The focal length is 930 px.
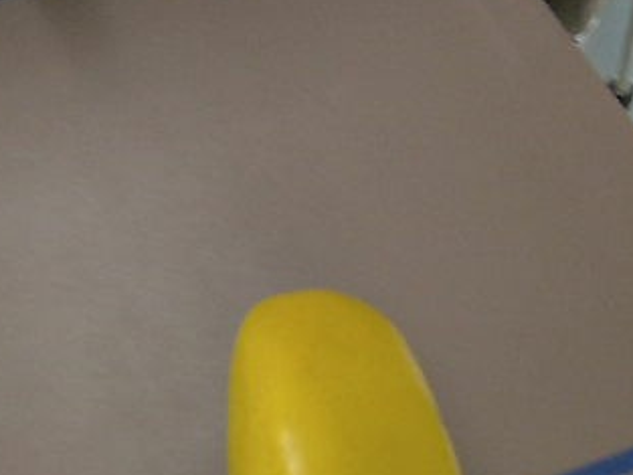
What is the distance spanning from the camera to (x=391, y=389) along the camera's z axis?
0.158 meters

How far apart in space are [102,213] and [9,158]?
7.3cm

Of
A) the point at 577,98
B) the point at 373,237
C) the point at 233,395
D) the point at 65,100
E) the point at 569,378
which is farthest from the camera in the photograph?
the point at 65,100

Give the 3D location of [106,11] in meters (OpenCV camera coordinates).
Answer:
(-0.132, -0.141, 0.597)

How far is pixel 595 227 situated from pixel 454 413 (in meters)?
0.125

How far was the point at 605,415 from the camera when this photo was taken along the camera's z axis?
1.363 ft

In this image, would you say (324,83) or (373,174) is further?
(324,83)

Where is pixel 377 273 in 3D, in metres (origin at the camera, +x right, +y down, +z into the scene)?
(0.030, 0.018, 0.469)

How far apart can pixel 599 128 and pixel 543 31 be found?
7.6cm

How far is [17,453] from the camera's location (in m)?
0.432

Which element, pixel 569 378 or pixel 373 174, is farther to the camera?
pixel 373 174

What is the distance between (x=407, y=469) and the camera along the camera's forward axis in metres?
0.149

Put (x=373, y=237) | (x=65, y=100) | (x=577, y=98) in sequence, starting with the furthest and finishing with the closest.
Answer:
(x=65, y=100), (x=577, y=98), (x=373, y=237)

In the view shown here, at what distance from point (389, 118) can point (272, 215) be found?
88 millimetres

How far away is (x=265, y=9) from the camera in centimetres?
58.4

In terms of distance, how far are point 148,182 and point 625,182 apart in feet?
0.829

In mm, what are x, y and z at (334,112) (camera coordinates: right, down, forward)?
(10, -70, 532)

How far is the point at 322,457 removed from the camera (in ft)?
0.484

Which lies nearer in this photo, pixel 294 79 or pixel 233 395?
pixel 233 395

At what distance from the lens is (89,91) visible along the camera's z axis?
0.559 metres

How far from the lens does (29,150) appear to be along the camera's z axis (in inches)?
21.21

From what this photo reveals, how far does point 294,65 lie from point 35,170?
0.526 feet

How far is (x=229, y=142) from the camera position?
527mm
